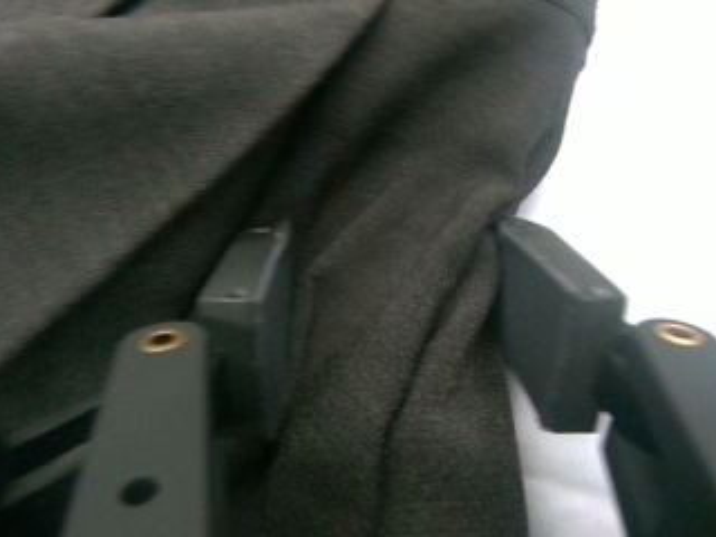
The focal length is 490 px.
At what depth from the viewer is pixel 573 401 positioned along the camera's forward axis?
80 mm

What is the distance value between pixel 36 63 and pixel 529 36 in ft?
0.313

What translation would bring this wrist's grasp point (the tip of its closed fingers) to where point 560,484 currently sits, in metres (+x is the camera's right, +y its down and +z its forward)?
(0.041, 0.044, 0.005)

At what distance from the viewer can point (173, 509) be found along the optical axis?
0.050m

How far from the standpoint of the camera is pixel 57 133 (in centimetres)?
8.6

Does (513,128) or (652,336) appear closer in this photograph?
(652,336)

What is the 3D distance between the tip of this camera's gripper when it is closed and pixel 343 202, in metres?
0.026

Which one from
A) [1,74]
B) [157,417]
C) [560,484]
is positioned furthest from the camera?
[560,484]

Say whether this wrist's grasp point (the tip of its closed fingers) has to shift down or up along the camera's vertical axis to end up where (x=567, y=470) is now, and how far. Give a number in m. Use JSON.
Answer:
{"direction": "down", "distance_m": 0.041}

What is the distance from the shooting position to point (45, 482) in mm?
62

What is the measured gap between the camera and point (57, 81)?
3.31 inches

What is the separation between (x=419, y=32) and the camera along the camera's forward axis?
0.101 m

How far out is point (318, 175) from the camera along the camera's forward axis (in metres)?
0.105

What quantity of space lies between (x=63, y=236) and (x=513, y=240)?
8.4cm

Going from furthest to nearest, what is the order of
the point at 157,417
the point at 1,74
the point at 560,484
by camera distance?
the point at 560,484, the point at 1,74, the point at 157,417

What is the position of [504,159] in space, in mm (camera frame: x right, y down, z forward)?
(31, -23, 104)

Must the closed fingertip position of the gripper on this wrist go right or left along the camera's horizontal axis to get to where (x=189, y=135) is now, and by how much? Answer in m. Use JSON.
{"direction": "left", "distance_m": 0.040}

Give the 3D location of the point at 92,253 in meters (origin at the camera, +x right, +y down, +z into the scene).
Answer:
(-0.048, -0.003, 0.088)

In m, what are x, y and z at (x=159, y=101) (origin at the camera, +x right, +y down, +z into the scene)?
(-0.036, -0.030, 0.088)

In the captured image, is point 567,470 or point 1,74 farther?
point 567,470

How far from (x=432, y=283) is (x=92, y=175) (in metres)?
0.067

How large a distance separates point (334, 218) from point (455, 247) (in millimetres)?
28

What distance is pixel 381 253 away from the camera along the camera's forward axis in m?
0.103

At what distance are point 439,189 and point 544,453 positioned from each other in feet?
0.223

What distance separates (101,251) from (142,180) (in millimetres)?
15

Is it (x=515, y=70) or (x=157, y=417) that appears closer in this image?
(x=157, y=417)

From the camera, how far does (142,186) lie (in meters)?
0.089
